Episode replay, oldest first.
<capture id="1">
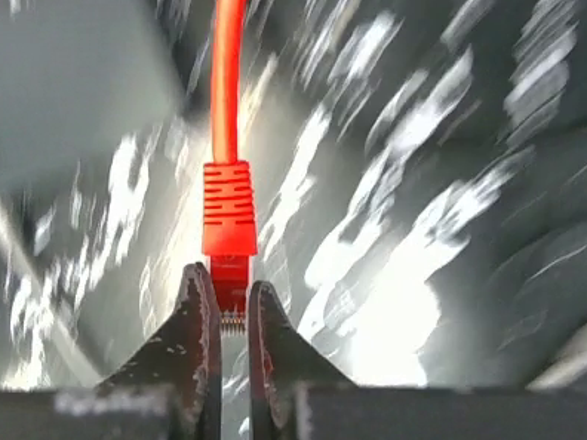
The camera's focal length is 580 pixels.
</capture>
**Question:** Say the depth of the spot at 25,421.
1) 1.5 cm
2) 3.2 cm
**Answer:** 2) 3.2 cm

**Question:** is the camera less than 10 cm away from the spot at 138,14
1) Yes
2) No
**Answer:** 2) No

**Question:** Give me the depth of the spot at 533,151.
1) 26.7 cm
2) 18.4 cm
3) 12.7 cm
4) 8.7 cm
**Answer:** 1) 26.7 cm

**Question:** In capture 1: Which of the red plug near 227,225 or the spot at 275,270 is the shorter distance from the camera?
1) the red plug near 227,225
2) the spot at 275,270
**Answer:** 1) the red plug near 227,225

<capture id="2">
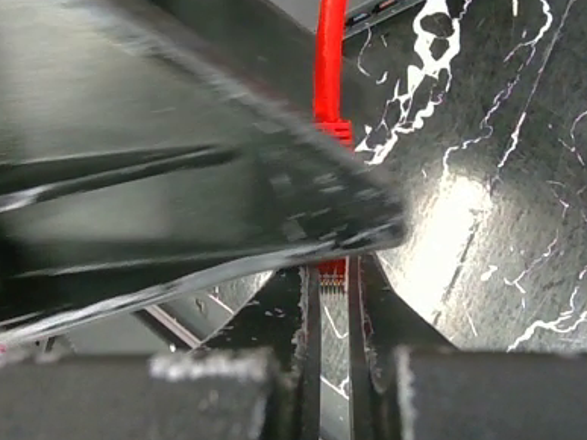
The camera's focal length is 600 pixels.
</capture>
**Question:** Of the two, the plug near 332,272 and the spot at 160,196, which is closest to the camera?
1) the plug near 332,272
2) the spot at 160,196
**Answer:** 2) the spot at 160,196

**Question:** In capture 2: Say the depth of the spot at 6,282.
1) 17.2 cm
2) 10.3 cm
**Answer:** 2) 10.3 cm

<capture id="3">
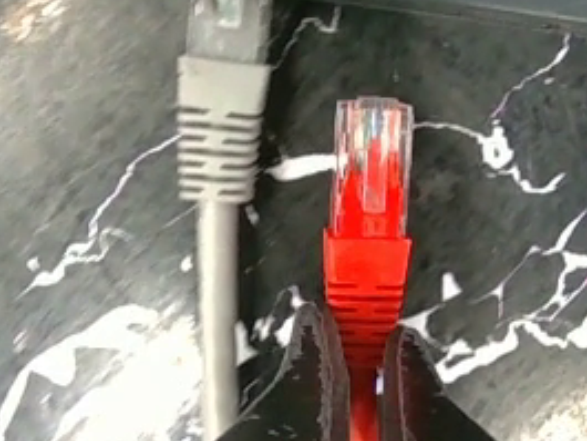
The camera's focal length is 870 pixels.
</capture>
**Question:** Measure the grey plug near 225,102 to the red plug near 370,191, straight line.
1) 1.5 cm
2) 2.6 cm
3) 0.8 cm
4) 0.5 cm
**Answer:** 2) 2.6 cm

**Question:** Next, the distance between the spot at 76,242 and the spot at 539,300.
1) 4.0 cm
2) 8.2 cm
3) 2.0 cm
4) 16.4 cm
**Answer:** 2) 8.2 cm

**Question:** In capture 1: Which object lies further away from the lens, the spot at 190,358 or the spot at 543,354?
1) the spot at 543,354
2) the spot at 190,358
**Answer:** 1) the spot at 543,354

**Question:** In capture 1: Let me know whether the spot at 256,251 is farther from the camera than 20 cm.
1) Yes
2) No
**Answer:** 2) No

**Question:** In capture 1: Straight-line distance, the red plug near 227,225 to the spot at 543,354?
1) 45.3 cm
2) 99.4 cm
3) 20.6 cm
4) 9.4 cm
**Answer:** 3) 20.6 cm

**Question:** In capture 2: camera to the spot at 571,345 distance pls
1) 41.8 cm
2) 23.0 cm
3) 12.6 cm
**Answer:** 2) 23.0 cm

